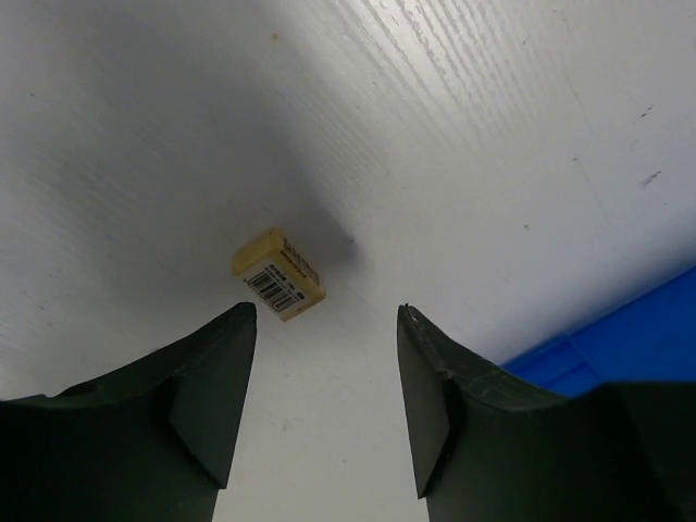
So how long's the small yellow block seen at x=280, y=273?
Around 0.034 m.
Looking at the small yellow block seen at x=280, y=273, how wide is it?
Around 0.023 m.
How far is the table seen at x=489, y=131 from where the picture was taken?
Around 0.153 m.
